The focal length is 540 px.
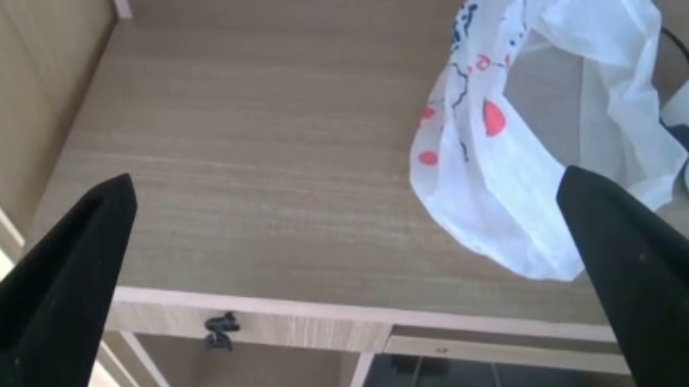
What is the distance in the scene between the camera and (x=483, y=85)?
42.9cm

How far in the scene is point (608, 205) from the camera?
0.116 m

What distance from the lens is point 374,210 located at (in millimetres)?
475

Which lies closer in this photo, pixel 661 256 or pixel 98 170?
pixel 661 256

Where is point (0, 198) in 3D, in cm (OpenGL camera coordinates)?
(-28.1, -0.4, -42.5)

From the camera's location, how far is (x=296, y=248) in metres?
0.444

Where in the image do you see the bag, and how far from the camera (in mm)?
[535, 95], 573 mm

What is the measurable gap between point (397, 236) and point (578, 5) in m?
0.307

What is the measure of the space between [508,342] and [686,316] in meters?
0.461

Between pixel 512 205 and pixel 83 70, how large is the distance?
0.422 metres

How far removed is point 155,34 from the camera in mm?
579

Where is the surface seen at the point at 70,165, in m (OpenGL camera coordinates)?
(-0.243, 0.025, -0.469)

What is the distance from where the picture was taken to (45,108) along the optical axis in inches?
18.80

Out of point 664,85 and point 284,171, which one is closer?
point 284,171

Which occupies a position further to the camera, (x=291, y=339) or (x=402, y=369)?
(x=402, y=369)

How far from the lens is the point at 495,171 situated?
16.67 inches

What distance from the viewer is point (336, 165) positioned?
0.499 metres

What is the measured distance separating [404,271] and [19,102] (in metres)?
0.345
